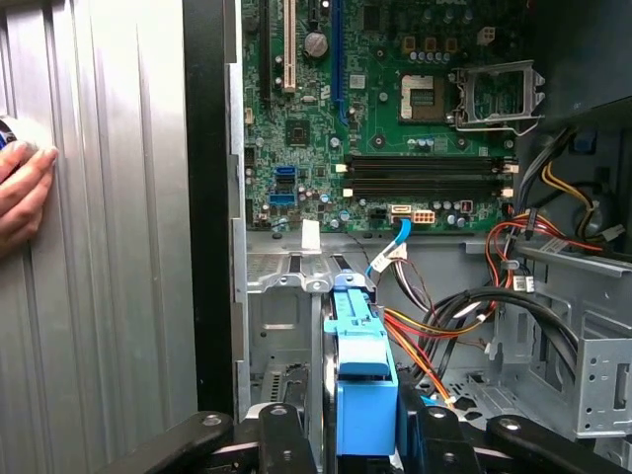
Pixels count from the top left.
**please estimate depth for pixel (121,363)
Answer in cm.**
about 38.5 centimeters

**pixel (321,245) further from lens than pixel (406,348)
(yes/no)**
yes

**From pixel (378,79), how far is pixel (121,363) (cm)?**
about 36.6 centimeters

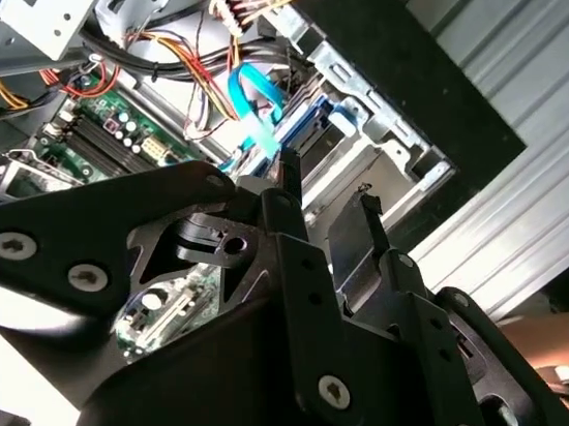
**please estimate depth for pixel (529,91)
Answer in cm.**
about 37.9 centimeters

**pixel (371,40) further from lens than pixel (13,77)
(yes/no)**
no

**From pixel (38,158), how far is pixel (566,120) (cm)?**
about 50.5 centimeters

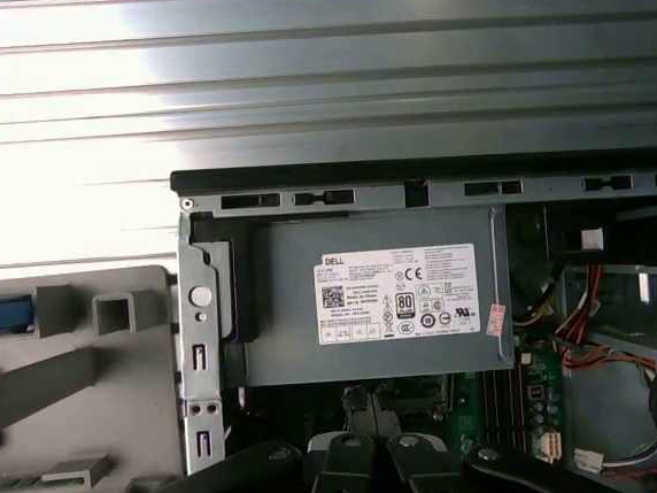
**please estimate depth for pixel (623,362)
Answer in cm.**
about 35.1 centimeters

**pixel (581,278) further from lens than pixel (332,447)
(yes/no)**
yes

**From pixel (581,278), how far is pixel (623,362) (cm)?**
about 7.4 centimeters

